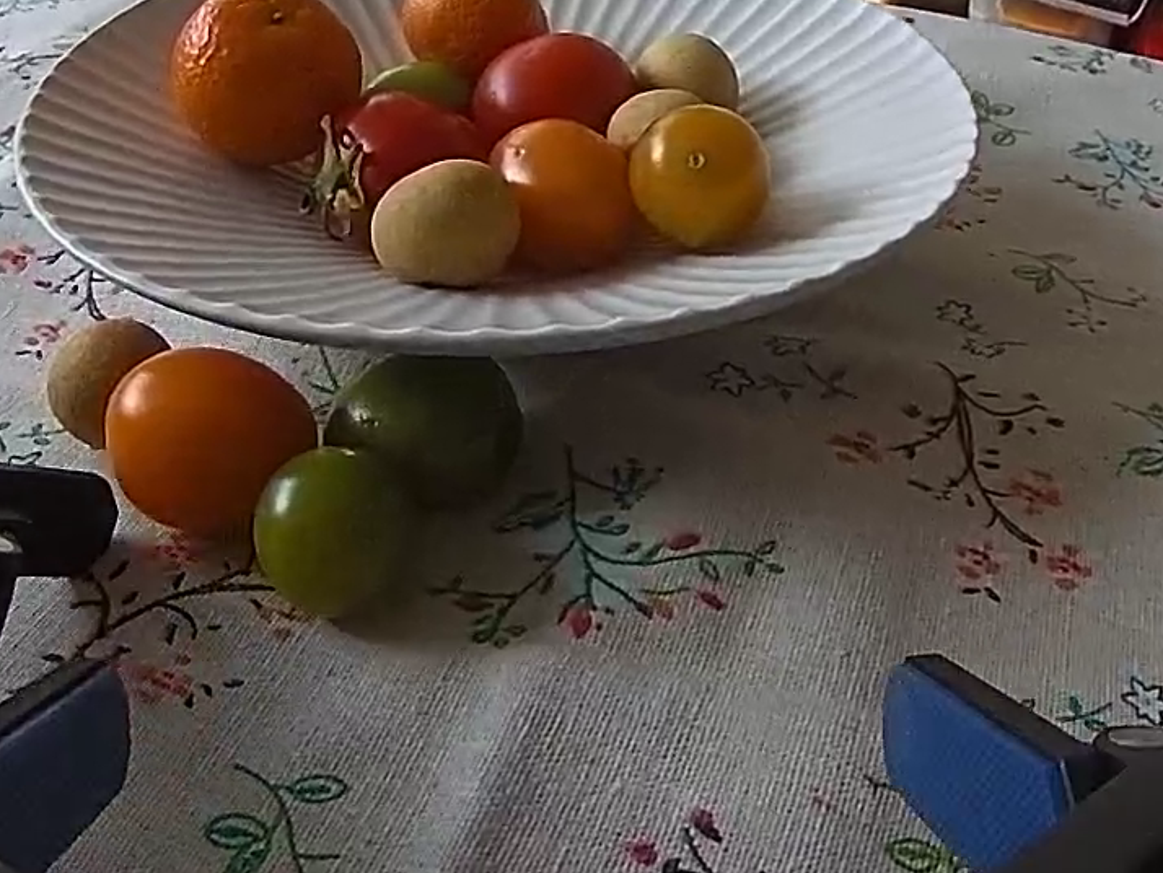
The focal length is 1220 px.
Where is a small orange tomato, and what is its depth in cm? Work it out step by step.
Position in the image: (574, 179)
Opposite edges: (518, 206), (629, 179)
Span in the image = √((629 - 518)² + (206 - 179)²) = 114 px
Physical span ≈ 2.3 cm
Depth = focal length · physical span / span in the image = 1220 · 2.3 / 114 = 24.6 cm
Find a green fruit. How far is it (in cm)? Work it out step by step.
Position in the image: (447, 422)
Opposite edges: (363, 373), (512, 467)
Span in the image = √((512 - 363)² + (467 - 373)²) = 176 px
Physical span ≈ 3.0 cm
Depth = focal length · physical span / span in the image = 1220 · 3.0 / 176 = 20.8 cm
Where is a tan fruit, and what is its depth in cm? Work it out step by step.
Position in the image: (111, 349)
Opposite edges: (62, 423), (129, 319)
Span in the image = √((129 - 62)² + (423 - 319)²) = 124 px
Physical span ≈ 2.3 cm
Depth = focal length · physical span / span in the image = 1220 · 2.3 / 124 = 22.6 cm
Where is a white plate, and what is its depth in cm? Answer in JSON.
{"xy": [862, 114], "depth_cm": 26.3}
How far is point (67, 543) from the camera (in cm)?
19.4
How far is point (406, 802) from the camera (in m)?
0.164
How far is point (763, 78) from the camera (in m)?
0.292
